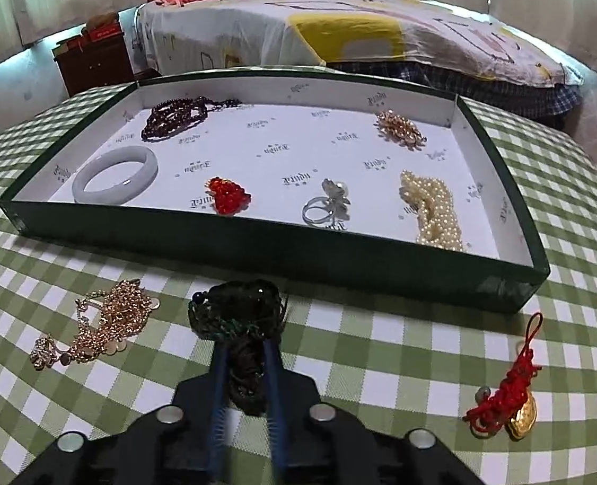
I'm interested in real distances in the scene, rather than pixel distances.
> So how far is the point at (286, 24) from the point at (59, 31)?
211.9 centimeters.
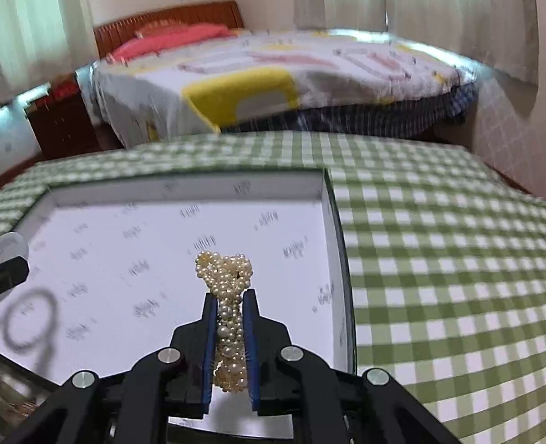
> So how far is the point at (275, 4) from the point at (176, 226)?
240.6 centimeters.
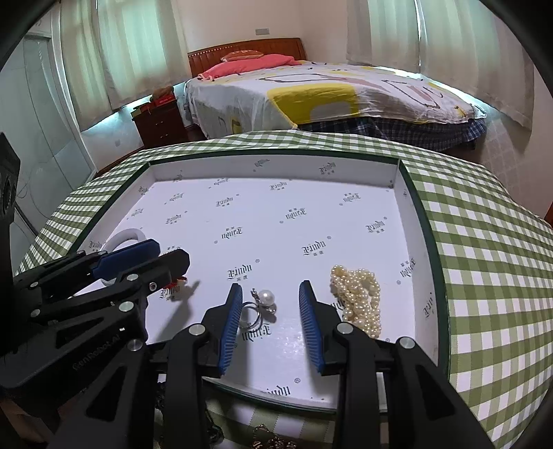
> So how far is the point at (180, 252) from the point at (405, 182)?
19.5 centimeters.
